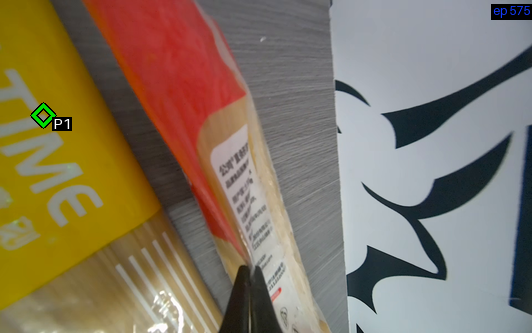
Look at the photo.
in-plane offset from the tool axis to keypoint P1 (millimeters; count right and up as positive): [-77, +73]
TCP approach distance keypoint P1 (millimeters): 9
